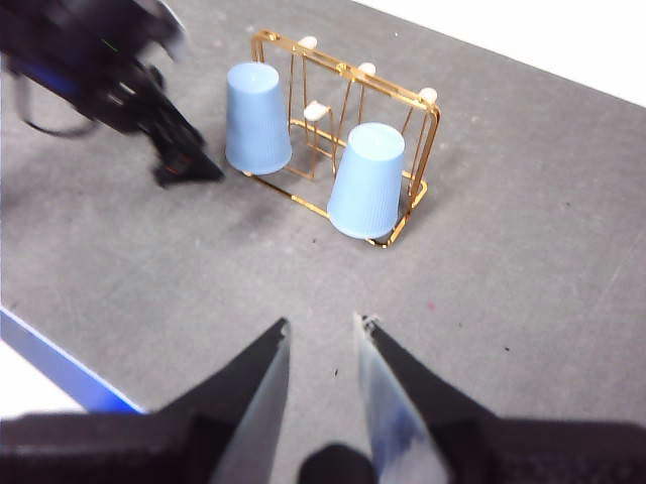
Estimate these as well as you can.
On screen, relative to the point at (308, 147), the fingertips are lower.
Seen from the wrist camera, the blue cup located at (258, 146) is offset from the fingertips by 77 millimetres to the left.
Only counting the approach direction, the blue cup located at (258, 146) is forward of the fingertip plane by 382 millimetres.
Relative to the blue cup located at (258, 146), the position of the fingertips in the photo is lower.
